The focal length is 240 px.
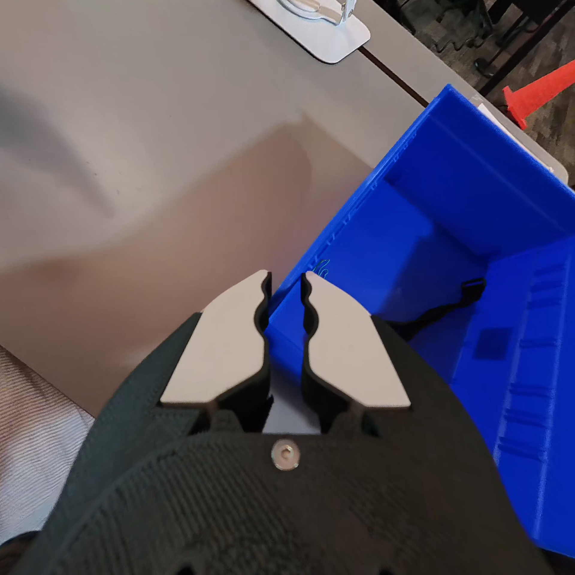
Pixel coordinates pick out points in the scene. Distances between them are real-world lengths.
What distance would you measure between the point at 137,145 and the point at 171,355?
9.65 inches

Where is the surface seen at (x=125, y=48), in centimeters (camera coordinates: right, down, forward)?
(-17.6, -26.0, 26.2)

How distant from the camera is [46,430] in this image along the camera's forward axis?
0.214m

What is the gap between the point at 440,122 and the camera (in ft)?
0.802

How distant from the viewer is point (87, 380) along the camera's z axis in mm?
166

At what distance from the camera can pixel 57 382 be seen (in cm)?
16.1

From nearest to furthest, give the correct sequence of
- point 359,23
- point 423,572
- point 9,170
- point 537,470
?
point 423,572
point 537,470
point 9,170
point 359,23

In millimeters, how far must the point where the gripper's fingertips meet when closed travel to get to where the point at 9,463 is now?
279

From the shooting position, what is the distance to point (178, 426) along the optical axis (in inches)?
2.31

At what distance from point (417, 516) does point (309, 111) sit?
1.272ft

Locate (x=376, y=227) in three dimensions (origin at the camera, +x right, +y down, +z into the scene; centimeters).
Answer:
(10.4, -7.0, 28.2)

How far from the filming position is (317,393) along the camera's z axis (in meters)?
0.073

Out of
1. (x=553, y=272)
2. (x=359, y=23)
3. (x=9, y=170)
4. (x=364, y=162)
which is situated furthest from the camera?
(x=359, y=23)

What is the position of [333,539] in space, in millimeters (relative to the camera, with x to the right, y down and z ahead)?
(8, 42, 40)

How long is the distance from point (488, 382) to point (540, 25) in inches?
70.65

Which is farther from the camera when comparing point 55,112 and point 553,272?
point 553,272

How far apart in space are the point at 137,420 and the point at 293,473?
4.0cm

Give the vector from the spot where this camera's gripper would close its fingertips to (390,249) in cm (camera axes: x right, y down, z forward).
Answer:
(11.9, -3.7, 13.3)

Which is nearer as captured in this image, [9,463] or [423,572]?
[423,572]

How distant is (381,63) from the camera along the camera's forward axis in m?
0.408

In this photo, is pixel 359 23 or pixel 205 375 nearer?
pixel 205 375

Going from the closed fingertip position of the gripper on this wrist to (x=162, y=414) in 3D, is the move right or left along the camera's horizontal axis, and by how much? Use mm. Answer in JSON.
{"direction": "left", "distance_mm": 31}

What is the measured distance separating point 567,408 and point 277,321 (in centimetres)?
21.3

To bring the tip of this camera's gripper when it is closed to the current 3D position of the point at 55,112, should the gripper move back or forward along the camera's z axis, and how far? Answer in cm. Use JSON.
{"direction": "forward", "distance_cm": 7.2}

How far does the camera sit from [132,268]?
0.643 ft

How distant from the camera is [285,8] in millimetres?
368

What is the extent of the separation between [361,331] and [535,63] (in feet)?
15.343
